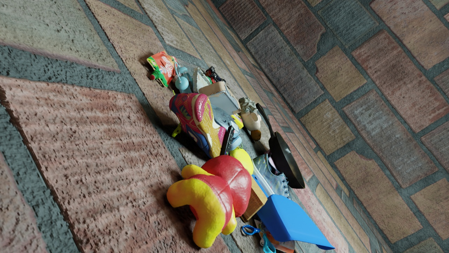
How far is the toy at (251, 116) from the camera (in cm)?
121.1
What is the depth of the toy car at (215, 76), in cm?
117.0
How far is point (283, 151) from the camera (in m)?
1.143
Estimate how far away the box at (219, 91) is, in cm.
94.3
